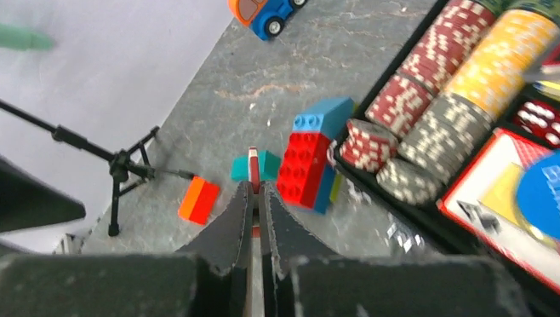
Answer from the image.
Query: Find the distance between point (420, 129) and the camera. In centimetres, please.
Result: About 25.7 cm.
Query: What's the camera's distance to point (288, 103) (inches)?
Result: Approximately 16.8 in.
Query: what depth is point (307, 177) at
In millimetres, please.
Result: 305 mm or so.
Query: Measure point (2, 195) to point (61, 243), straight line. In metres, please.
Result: Roughly 0.470 m.
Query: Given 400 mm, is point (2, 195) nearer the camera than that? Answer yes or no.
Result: Yes.
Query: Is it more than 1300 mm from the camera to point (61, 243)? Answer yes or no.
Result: No.
